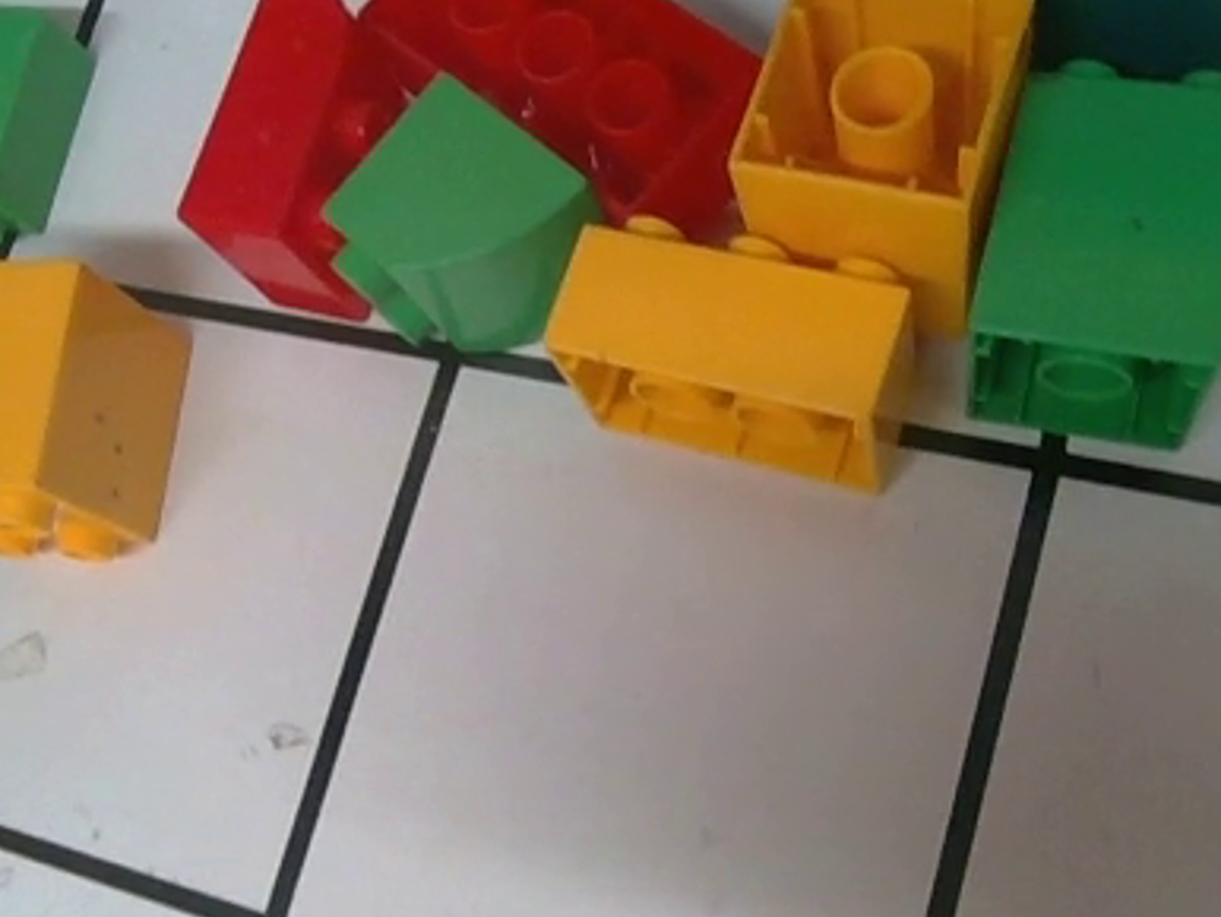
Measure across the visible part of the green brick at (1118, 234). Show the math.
True span ≈ 4.7 cm
Endpoints: (1078, 434), (1149, 83)
Span in pixels = √((1149 - 1078)² + (434 - 83)²) = 358 px
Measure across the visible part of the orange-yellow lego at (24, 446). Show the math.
True span ≈ 5.0 cm
Endpoints: (4, 550), (61, 262)
Span in pixels = √((61 - 4)² + (550 - 262)²) = 294 px
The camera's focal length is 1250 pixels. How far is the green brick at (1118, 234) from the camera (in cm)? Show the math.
Depth = focal length · true span / span in pixels = 1250 · 4.7 / 358 = 16.4 cm
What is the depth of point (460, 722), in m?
0.200
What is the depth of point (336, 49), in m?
0.194
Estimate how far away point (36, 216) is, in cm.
23.7
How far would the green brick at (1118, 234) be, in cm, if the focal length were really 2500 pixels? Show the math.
Depth = focal length · true span / span in pixels = 2500 · 4.7 / 358 = 32.8 cm
